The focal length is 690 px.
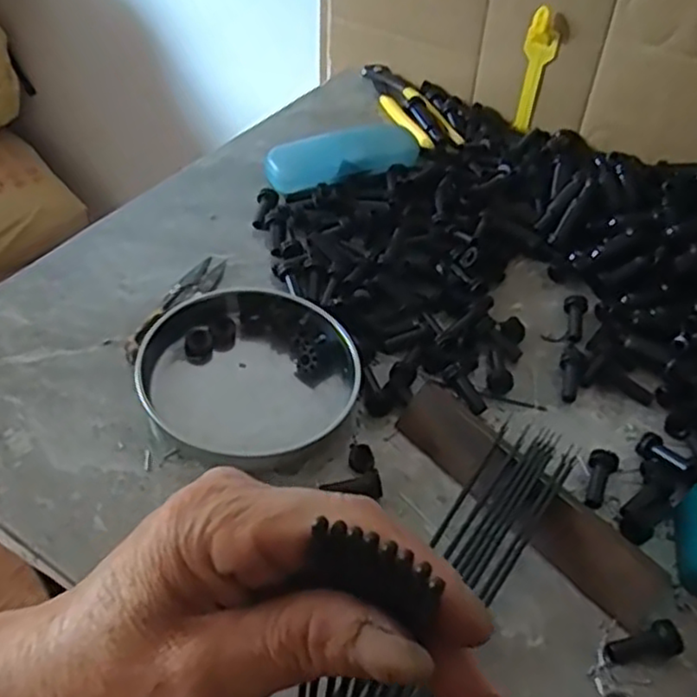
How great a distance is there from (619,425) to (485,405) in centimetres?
9.9

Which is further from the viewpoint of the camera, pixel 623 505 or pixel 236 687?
pixel 623 505

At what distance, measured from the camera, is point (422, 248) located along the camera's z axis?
579 mm

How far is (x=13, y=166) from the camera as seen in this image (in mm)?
1217

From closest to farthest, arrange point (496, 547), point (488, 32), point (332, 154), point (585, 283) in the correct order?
point (496, 547) < point (585, 283) < point (332, 154) < point (488, 32)

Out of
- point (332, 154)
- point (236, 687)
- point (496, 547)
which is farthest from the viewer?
point (332, 154)

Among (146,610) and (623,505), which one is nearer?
(146,610)

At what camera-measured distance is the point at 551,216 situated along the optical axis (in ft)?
2.010

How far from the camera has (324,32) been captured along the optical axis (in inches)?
32.88

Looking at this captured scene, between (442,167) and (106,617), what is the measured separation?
0.556 meters

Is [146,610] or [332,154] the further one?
[332,154]

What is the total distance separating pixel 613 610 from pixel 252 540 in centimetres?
29.3

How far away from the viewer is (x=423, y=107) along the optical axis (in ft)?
2.458

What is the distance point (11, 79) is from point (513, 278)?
3.406 ft

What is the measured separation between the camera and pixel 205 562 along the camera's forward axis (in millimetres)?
177

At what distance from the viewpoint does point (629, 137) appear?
0.703m

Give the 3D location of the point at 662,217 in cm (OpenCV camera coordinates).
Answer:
(27.5, -11.5, 60.7)

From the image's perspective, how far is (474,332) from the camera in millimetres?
518

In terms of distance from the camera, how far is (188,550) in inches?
6.98

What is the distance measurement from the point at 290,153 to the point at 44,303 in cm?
25.4

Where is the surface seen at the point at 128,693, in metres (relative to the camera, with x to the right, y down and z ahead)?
(-0.056, 0.087, 0.175)

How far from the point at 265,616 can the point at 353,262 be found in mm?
392

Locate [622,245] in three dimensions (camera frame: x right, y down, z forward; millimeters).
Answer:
(230, -87, 582)
